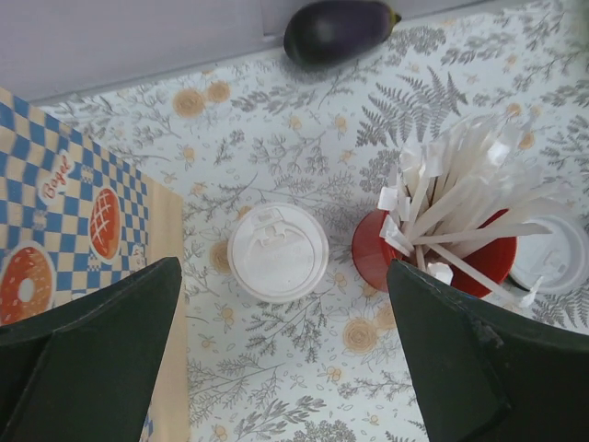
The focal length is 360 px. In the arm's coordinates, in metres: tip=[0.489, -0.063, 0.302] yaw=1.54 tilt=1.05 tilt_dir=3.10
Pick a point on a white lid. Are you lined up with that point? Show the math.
White lid: at (279, 248)
Spot straight below the gripper: (281, 278)
Offset right in the image ≈ -0.002 m
Offset up in the image ≈ 0.026 m
Image right, in the arm's axes = (cos(yaw), sin(yaw)) = (cos(1.54), sin(1.54)) = (0.031, 1.000)
Image up, in the arm's axes = (-sin(yaw), cos(yaw)) = (-1.000, 0.031)
Move = offset right × image right + offset up × image up = -0.002 × (0.031, 1.000) + 0.026 × (-1.000, 0.031) = (-0.026, -0.001) m
Goal = tip + move = (0.489, -0.063) + (-0.026, -0.001) = (0.463, -0.064) m
Length of the move = √((-0.026)² + (-0.001)²) = 0.026 m
Lined up (within 0.02 m)? 0.026 ≥ 0.02, so no
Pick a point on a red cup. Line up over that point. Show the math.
Red cup: at (373, 255)
Spot straight below the gripper: (281, 278)
Offset right in the image ≈ 0.086 m
Offset up in the image ≈ 0.023 m
Image right, in the arm's axes = (cos(yaw), sin(yaw)) = (cos(1.54), sin(1.54)) = (0.031, 1.000)
Image up, in the arm's axes = (-sin(yaw), cos(yaw)) = (-1.000, 0.031)
Move = offset right × image right + offset up × image up = 0.086 × (0.031, 1.000) + 0.023 × (-1.000, 0.031) = (-0.020, 0.087) m
Goal = tip + move = (0.489, -0.063) + (-0.020, 0.087) = (0.469, 0.024) m
Length of the move = √((-0.020)² + 0.087²) = 0.089 m
Lined up before moving (within 0.02 m)? 0.089 ≥ 0.02, so no
